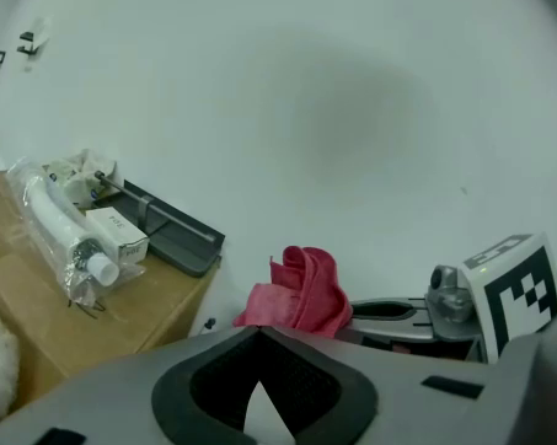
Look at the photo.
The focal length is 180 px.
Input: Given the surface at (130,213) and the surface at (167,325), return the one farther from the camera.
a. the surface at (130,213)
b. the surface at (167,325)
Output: a
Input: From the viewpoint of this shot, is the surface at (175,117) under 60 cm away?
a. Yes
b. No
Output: a
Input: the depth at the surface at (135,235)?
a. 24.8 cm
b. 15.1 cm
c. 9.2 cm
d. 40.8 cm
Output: a
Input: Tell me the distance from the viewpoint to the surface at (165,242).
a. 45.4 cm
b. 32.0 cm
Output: b
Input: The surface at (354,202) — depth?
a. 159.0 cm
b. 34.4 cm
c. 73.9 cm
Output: b
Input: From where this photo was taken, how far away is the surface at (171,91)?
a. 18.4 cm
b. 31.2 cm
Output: b
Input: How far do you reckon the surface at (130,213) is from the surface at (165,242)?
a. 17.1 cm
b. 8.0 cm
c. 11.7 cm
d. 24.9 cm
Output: c
